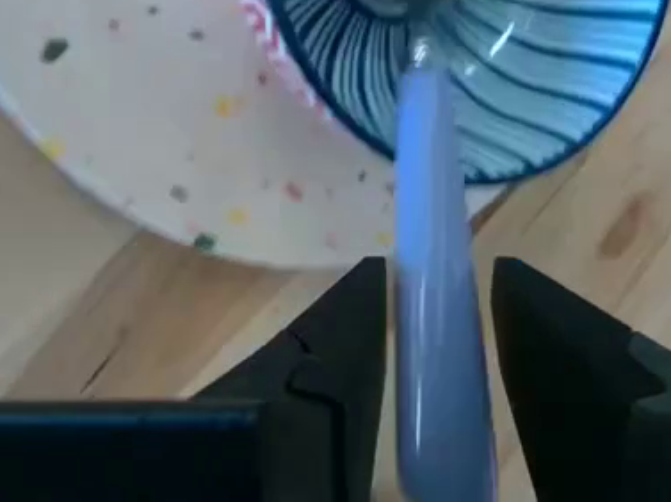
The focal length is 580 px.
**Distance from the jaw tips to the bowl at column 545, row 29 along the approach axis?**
about 7.2cm

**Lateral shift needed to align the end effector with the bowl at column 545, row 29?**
right by 3.1cm

